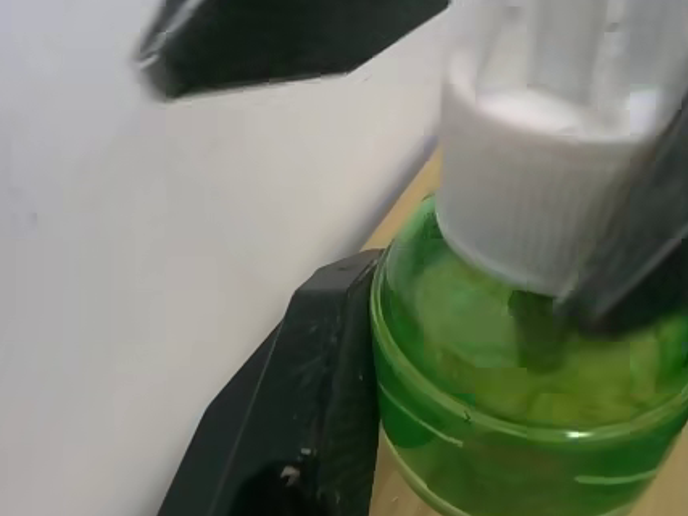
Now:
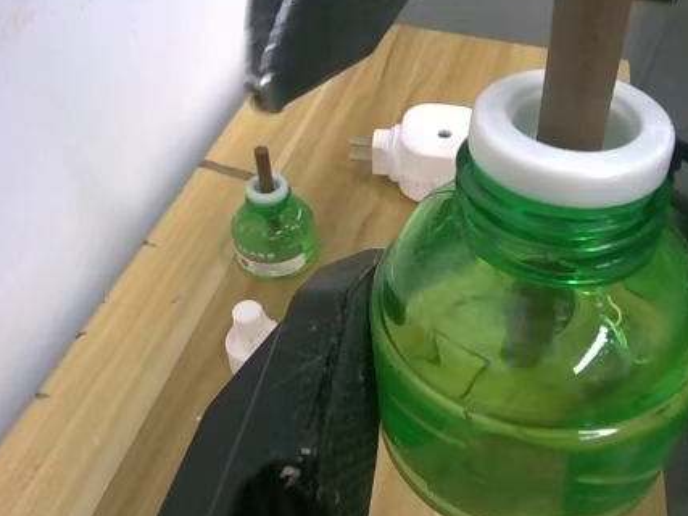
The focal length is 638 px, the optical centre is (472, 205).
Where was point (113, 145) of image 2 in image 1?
[280, 235]
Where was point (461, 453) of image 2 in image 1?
on the gripper
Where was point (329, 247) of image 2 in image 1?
hidden
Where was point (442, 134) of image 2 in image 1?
hidden
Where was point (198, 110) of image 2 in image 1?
[352, 203]
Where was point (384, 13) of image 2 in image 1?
on the gripper
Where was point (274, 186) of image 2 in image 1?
hidden
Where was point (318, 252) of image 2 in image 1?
hidden
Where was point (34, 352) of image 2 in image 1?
[196, 420]
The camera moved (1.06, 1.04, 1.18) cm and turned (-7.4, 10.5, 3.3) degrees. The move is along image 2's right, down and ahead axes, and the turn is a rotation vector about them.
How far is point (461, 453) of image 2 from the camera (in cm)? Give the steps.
Same point in image 1: it moves with the camera, so can't triangulate
Depth ≈ 7.3 cm
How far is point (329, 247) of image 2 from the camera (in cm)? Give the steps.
Same point in image 1: hidden, so can't triangulate
Depth ≈ 35.6 cm
